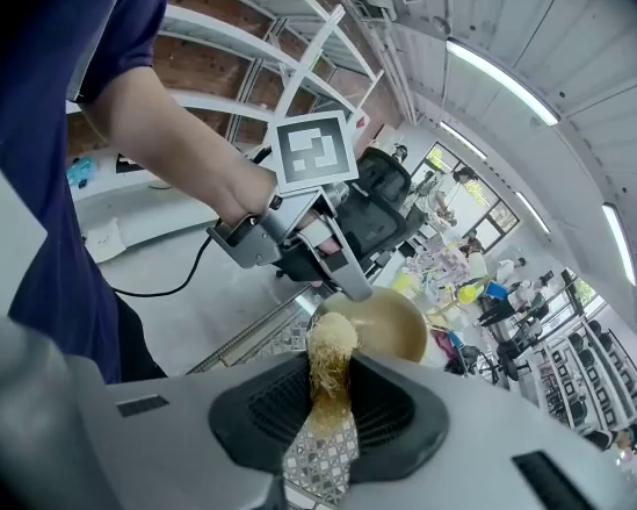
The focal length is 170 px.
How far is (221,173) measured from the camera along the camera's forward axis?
5.66 inches

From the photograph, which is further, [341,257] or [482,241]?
[482,241]

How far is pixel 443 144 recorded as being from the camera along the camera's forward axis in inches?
139.13

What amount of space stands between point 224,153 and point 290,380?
0.610 ft

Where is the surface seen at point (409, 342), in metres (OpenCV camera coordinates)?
(0.091, 0.089, 0.154)

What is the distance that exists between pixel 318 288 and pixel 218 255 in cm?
102.5

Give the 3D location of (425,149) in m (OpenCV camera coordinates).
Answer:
(2.780, -2.851, 3.799)

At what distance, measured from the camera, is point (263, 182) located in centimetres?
14.5

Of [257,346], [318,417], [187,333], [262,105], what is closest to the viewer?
[318,417]

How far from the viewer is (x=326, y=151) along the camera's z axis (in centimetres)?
12.7

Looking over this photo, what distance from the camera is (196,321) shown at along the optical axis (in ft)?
3.03

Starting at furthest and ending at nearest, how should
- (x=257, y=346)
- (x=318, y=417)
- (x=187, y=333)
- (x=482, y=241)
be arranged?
(x=482, y=241) > (x=187, y=333) > (x=257, y=346) > (x=318, y=417)

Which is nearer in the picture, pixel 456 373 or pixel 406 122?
pixel 456 373

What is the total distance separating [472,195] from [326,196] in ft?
18.19

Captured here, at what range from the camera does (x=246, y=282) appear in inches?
49.97

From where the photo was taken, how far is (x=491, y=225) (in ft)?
11.43

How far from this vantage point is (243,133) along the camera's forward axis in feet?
4.79

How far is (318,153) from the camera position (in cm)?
12.7

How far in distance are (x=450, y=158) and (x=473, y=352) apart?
5183 millimetres

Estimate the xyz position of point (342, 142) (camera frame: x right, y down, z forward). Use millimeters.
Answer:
(18, -90, 126)

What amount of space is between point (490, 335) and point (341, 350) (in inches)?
191.03

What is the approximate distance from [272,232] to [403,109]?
16.579ft

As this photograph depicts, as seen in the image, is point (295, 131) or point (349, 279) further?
point (349, 279)
